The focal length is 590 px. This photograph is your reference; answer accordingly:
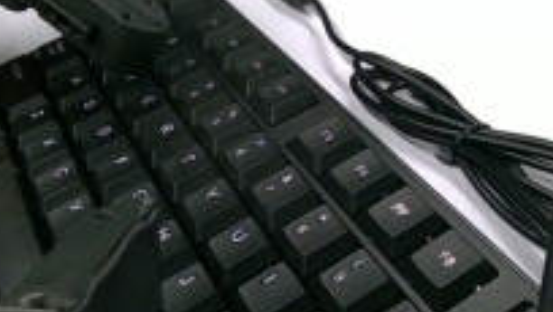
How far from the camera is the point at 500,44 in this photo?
23.8 centimetres

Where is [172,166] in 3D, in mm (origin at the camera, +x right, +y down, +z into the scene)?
(-33, 4, 190)

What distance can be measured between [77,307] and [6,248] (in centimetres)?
13.4

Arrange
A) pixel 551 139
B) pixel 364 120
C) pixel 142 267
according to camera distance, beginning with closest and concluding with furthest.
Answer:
pixel 142 267, pixel 551 139, pixel 364 120

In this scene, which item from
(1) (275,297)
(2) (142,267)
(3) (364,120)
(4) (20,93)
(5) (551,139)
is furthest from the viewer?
(4) (20,93)

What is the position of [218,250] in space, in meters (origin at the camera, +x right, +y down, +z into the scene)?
(-0.016, 0.026, 0.163)

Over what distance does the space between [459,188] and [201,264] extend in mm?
86

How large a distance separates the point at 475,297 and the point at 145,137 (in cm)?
12.0

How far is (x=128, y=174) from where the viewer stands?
19.2 centimetres

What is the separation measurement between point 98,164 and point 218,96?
1.85 inches

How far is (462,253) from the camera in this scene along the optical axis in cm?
14.6

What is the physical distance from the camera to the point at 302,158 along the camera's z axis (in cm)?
18.5

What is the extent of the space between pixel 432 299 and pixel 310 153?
0.061 meters

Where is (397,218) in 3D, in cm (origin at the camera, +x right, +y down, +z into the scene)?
(3.3, 1.7, 15.7)

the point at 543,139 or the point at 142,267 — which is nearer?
the point at 142,267

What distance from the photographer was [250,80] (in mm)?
213

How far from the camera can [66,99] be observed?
0.759 feet

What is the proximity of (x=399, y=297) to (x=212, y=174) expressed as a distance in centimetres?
7.2

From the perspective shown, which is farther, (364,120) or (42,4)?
(364,120)

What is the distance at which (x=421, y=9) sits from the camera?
0.265 meters

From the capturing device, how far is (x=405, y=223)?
0.155 metres

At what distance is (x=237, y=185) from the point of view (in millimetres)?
184

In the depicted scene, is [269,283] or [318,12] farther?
[318,12]
